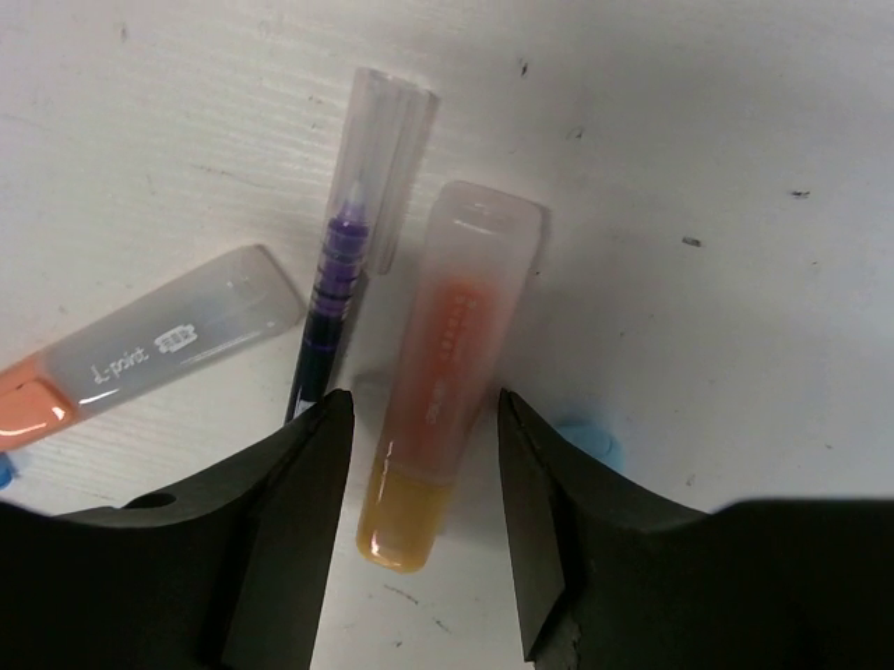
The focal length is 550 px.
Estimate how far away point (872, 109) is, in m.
0.10
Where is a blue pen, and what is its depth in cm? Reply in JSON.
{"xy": [389, 108], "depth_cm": 10.9}
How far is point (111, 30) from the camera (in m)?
0.11
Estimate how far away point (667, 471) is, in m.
0.15
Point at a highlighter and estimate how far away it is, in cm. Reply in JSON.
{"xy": [482, 237], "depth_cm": 12.2}
